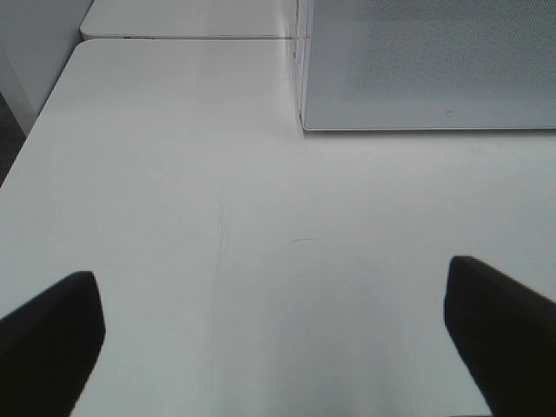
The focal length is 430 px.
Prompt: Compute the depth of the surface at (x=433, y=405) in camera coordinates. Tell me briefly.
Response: In this image, the depth of the surface at (x=433, y=405) is roughly 33.5 centimetres.

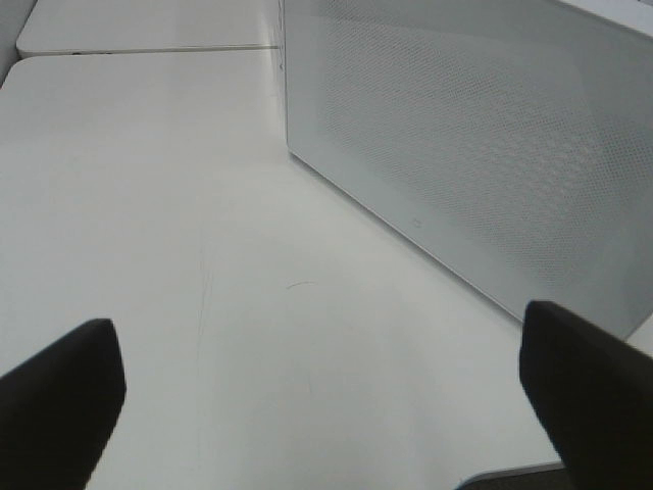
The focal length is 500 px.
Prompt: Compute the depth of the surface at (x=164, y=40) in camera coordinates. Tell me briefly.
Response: In this image, the depth of the surface at (x=164, y=40) is roughly 71.9 centimetres.

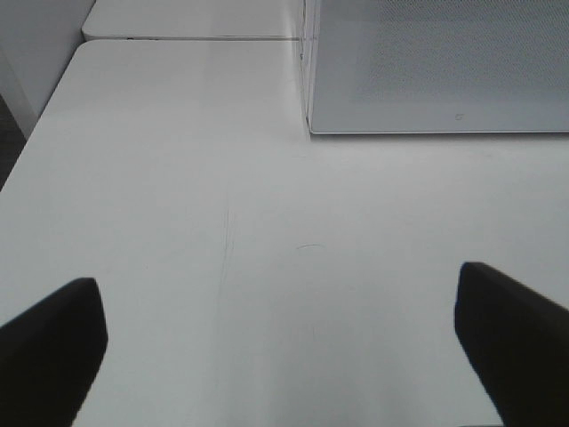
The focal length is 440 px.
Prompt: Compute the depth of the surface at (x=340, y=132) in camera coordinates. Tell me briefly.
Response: In this image, the depth of the surface at (x=340, y=132) is roughly 53.5 centimetres.

